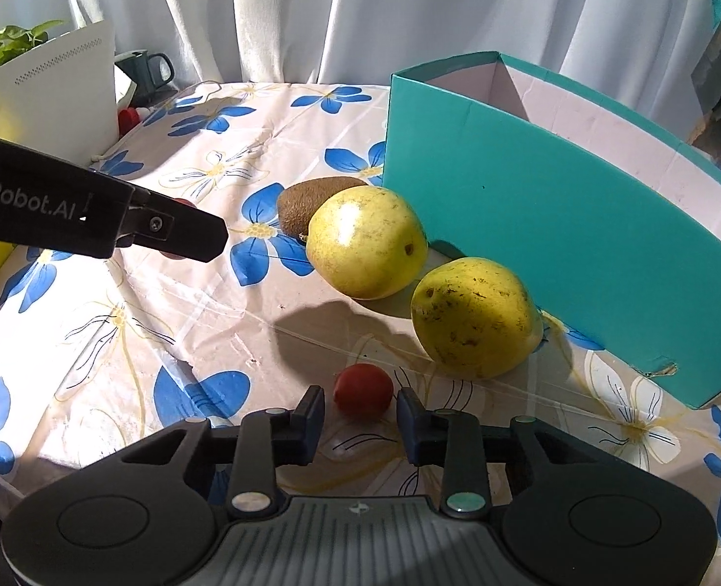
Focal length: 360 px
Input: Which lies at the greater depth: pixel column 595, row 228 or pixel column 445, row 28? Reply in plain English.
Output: Of the pair pixel column 595, row 228 and pixel column 445, row 28, the one farther out is pixel column 445, row 28.
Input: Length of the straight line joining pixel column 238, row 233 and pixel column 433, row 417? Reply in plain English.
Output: The 3D distance between pixel column 238, row 233 and pixel column 433, row 417 comes to 21 centimeters.
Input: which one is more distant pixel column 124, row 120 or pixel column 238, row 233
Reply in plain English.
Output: Of the two, pixel column 124, row 120 and pixel column 238, row 233, the farther is pixel column 124, row 120.
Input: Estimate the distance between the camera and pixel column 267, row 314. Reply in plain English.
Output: The depth of pixel column 267, row 314 is 21 centimeters.
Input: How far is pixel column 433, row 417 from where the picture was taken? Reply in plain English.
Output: From where the picture was taken, pixel column 433, row 417 is about 10 centimeters away.
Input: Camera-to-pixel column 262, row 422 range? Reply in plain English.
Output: The photo places pixel column 262, row 422 at a depth of 9 centimeters.
